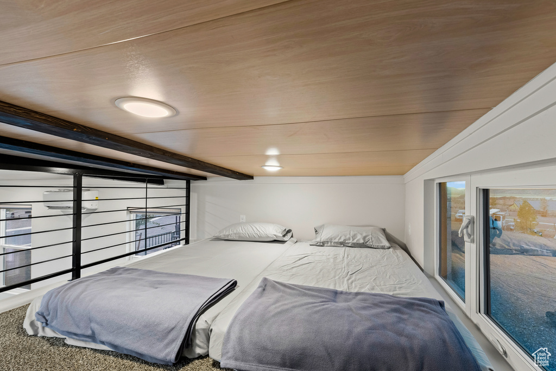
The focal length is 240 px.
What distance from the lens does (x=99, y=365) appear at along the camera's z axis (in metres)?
1.34

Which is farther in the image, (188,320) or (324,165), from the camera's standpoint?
(324,165)

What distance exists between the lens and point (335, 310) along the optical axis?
4.45ft

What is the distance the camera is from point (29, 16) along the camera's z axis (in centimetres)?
47

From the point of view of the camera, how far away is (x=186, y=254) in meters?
2.79

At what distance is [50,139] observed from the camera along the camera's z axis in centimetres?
160

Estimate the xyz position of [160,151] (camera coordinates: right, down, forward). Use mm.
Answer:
(-922, -265, 1901)

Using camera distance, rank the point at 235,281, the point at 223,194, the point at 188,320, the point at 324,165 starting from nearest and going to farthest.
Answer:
the point at 188,320, the point at 235,281, the point at 324,165, the point at 223,194

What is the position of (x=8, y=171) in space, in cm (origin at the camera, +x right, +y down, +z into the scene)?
(-386, -19, 346)

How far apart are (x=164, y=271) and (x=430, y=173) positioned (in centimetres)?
250

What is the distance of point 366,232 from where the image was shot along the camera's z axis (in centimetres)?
309

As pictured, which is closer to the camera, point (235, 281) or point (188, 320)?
point (188, 320)

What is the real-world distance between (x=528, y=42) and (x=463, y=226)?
1174 millimetres

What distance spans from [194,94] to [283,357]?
3.95 ft

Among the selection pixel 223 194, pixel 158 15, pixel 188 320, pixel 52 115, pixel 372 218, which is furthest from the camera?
pixel 223 194

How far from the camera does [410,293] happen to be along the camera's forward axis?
166cm

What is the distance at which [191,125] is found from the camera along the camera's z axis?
1.22 m

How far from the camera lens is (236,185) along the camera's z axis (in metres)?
4.12

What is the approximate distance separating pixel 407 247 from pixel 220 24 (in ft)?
11.3

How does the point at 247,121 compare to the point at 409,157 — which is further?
the point at 409,157

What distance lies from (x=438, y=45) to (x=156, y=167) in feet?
10.6

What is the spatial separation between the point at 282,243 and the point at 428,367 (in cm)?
243

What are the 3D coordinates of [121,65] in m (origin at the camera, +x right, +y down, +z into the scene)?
(-0.43, -0.33, 0.66)
